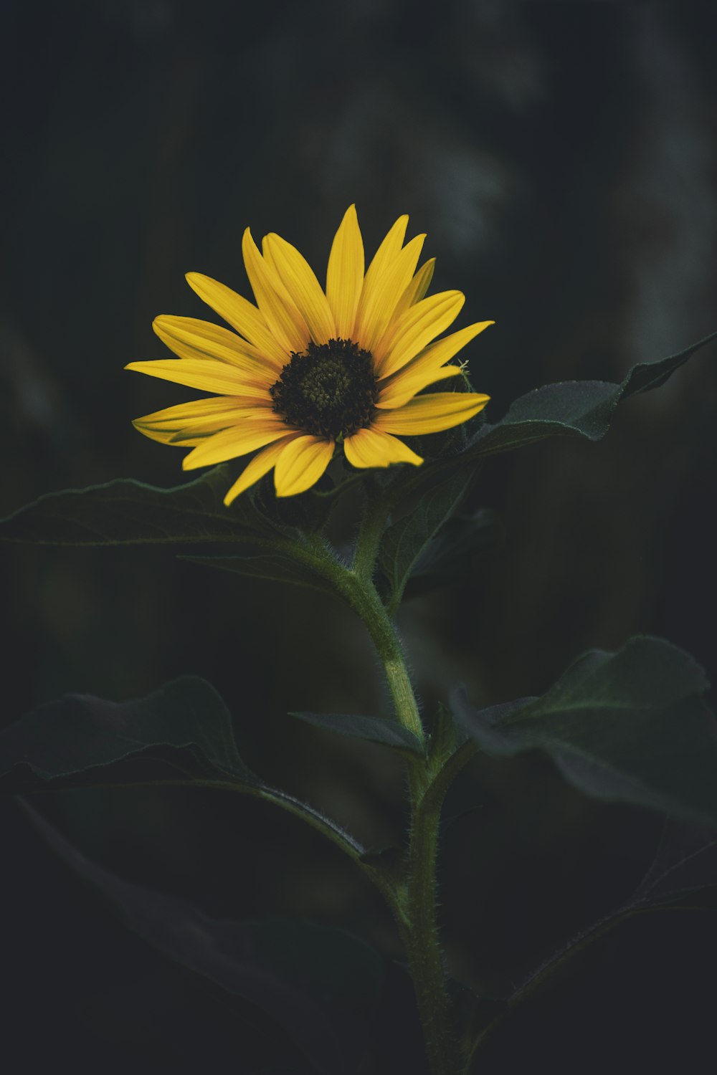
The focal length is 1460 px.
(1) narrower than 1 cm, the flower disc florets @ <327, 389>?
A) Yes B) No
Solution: B)
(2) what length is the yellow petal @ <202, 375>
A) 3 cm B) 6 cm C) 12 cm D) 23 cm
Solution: A)
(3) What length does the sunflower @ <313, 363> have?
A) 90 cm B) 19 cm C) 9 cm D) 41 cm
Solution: C)
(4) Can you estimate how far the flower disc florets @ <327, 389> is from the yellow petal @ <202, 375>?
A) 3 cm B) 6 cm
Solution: A)
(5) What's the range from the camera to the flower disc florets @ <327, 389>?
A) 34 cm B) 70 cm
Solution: A)
